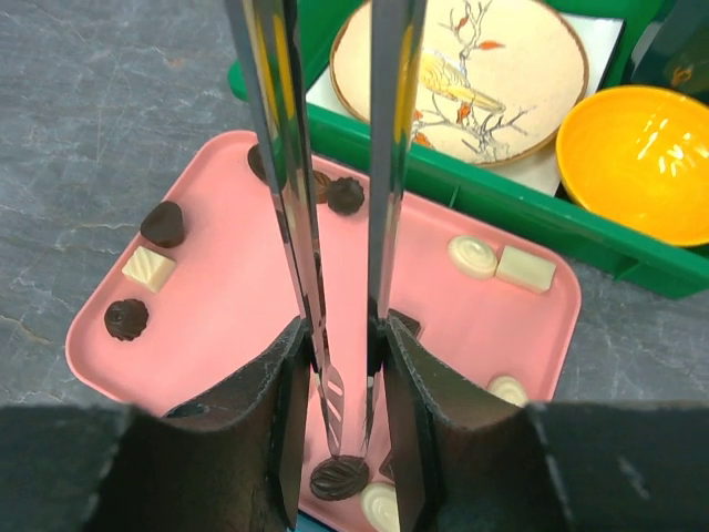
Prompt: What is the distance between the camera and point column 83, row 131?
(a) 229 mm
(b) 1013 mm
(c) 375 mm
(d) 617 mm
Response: c

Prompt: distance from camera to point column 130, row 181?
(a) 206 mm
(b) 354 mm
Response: b

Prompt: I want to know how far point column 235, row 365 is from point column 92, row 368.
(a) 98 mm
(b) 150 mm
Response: a

